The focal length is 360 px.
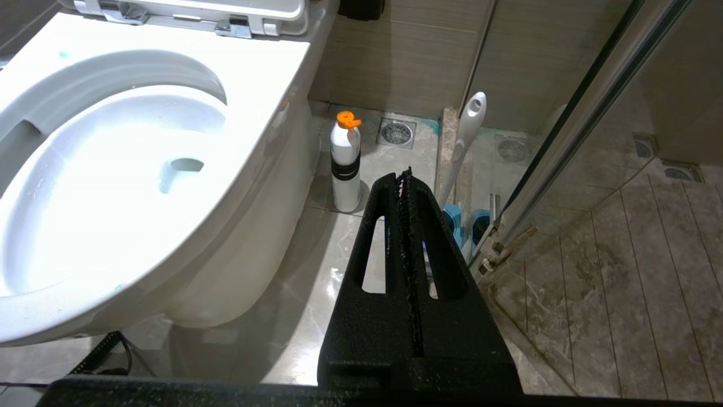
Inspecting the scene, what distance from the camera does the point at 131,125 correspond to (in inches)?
22.03

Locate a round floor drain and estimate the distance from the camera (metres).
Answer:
(399,131), 0.944 metres

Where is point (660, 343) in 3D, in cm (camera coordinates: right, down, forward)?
(56.5, 26.9, 68.4)

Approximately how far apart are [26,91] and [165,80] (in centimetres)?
16.2

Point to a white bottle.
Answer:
(345, 163)

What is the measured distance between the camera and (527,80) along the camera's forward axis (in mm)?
778

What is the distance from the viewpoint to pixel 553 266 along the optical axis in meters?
0.737

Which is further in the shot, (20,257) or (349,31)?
(349,31)

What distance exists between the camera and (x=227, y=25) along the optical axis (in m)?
0.516

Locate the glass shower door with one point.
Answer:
(582, 124)

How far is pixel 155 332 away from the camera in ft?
2.273

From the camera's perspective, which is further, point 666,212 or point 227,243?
point 666,212

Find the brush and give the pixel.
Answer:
(466, 142)

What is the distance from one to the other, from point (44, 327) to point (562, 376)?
72.6 centimetres

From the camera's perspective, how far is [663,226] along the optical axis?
0.816m

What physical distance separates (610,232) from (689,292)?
0.183m

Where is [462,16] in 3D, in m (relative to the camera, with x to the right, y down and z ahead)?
(0.202, -0.379, 0.739)

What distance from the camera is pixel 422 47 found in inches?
31.91

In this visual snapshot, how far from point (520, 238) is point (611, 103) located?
19.8 centimetres

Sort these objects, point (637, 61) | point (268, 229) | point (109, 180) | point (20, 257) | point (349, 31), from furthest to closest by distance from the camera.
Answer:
point (349, 31) → point (268, 229) → point (109, 180) → point (20, 257) → point (637, 61)

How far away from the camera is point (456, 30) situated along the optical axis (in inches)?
30.00
